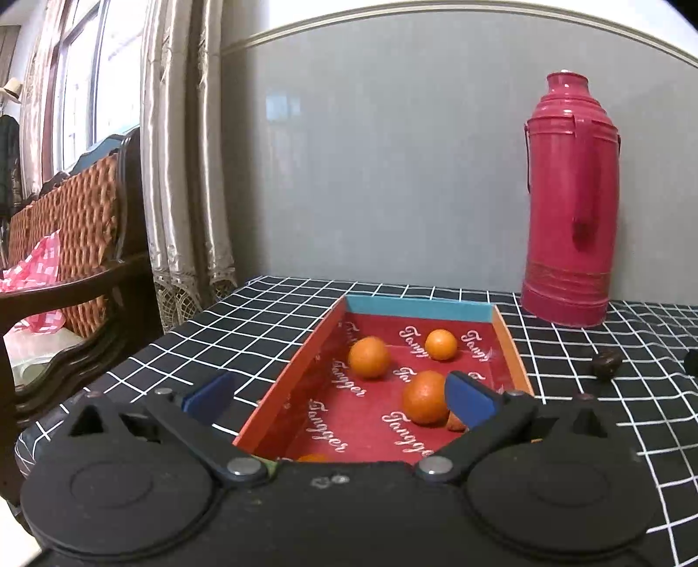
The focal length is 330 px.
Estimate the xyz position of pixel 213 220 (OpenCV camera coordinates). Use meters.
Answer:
(-0.254, -0.149, 0.598)

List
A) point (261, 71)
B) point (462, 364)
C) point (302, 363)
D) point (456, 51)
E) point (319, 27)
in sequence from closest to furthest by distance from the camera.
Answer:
point (302, 363), point (462, 364), point (456, 51), point (319, 27), point (261, 71)

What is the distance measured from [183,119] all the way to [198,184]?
14.0 centimetres

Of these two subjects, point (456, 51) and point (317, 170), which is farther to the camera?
point (317, 170)

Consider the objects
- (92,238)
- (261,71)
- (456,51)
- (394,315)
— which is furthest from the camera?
(92,238)

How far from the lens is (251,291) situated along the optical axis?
56.7cm

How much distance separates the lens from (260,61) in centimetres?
55.0

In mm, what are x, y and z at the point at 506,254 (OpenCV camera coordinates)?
(284, -70, 511)

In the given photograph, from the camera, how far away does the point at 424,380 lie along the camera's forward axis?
9.08 inches

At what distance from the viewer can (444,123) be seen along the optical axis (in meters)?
0.480

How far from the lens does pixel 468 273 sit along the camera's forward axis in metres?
0.546

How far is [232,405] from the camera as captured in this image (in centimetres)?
26.6

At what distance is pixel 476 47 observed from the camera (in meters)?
0.408

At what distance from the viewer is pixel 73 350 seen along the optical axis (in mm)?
526

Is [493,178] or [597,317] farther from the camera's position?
[493,178]

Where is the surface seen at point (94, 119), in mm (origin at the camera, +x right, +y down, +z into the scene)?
(-1070, -763, 943)

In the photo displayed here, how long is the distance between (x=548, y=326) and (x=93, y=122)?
5.452ft

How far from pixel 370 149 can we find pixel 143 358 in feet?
1.613

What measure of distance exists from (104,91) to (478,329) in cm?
158.6

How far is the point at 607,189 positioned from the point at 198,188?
691 mm

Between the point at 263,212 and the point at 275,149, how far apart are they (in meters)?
0.134

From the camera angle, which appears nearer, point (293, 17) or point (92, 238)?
point (293, 17)

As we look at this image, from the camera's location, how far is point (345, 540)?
0.134 ft
